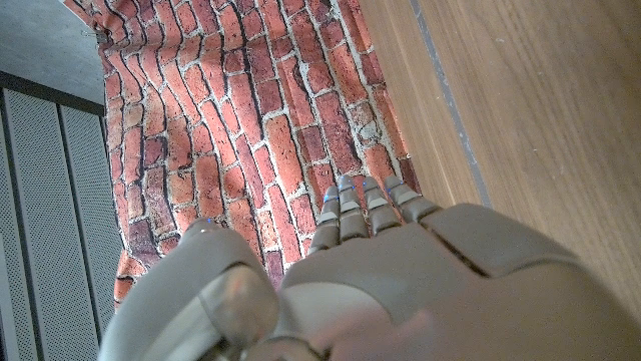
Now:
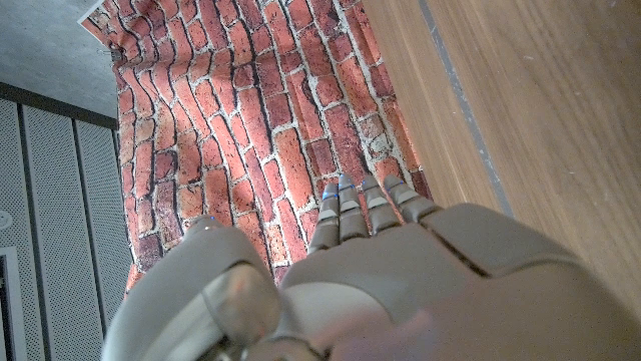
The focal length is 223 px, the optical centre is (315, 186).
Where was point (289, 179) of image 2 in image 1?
[280, 166]
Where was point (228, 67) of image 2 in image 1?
[219, 52]
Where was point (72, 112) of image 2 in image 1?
[56, 97]
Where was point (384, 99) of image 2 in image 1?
[374, 87]
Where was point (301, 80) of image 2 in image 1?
[293, 66]
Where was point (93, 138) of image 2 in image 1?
[78, 124]
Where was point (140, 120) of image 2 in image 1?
[128, 105]
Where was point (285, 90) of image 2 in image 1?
[276, 76]
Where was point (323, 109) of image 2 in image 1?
[313, 96]
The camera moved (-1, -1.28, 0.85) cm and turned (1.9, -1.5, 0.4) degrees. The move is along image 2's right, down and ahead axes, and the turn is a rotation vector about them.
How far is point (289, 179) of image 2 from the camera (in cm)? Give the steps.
Match in image 1: (280, 166)
Lens distortion: small
Without the rotation = (280, 166) rotated by (-1.9, 1.5, -0.4) degrees = (286, 174)
Disparity in y = 174 - 179 = -5 px, too small to triangulate
Depth ≈ 53.2 cm
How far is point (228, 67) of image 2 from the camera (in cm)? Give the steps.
Match in image 1: (219, 52)
Lens distortion: small, but non-square pixels can throw off triangulation
Depth ≈ 66.5 cm
